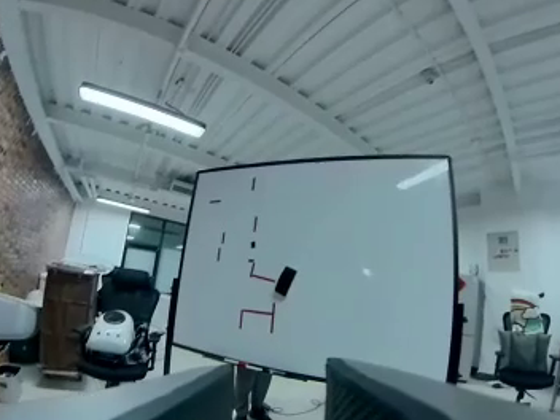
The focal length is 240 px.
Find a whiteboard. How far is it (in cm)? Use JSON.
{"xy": [355, 264], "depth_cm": 86.8}
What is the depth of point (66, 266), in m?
1.659
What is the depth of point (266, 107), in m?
2.331
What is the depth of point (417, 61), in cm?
149.9
